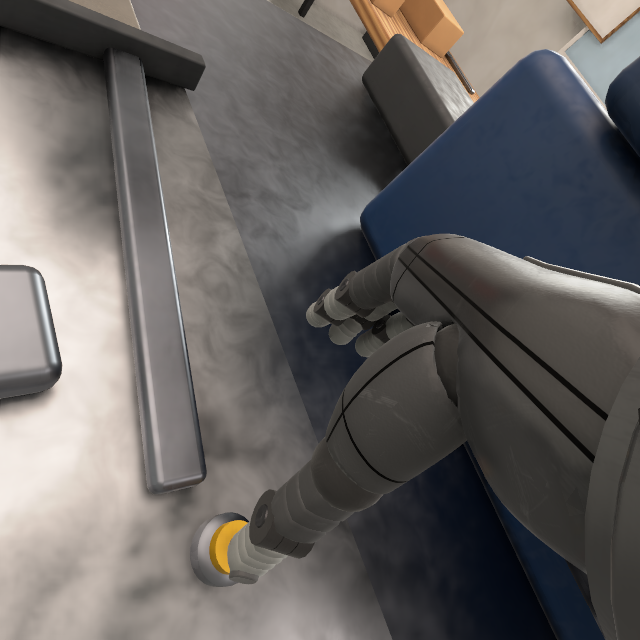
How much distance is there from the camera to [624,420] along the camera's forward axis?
0.044m

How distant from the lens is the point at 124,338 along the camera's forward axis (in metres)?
0.477

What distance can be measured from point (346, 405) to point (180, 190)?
2.096 ft

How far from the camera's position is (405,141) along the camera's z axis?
136.5 cm

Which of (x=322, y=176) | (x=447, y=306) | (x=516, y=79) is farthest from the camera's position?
(x=322, y=176)

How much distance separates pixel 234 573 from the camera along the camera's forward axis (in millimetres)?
113

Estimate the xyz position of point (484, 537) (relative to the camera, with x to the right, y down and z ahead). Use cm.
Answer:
(31.1, 41.1, 76.1)

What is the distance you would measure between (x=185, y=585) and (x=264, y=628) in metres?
0.101

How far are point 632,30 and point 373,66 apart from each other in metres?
3.000

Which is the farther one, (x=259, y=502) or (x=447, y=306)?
(x=259, y=502)

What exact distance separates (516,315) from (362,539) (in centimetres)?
62.4

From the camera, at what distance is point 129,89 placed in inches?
24.83

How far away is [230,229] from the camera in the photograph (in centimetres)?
66.8

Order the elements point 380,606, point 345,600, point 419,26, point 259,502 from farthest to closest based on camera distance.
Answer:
point 419,26 > point 380,606 > point 345,600 > point 259,502

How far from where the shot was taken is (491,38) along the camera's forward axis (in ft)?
13.054

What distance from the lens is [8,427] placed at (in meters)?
0.373

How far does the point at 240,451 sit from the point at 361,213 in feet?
2.217

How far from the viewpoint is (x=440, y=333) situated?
0.080m

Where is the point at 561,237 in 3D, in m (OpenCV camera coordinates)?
(0.398, -0.136, 0.663)

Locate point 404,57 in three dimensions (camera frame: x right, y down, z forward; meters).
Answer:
(0.282, -0.876, 1.343)

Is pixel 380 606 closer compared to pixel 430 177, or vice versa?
pixel 380 606

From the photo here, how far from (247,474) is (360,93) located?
139.5 centimetres
